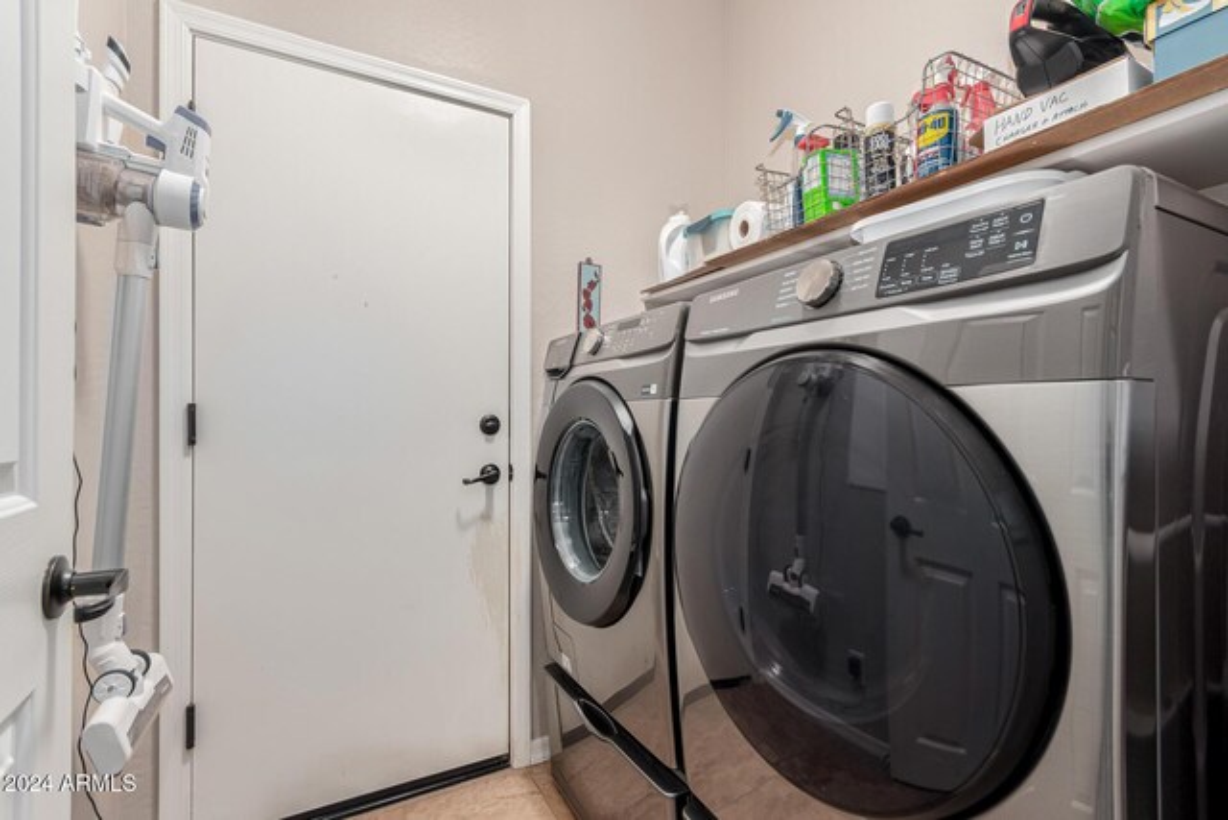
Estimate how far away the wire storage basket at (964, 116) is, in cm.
115.7
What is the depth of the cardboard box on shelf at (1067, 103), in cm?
85.6
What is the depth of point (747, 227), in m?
1.530
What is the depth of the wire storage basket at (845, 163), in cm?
127.0
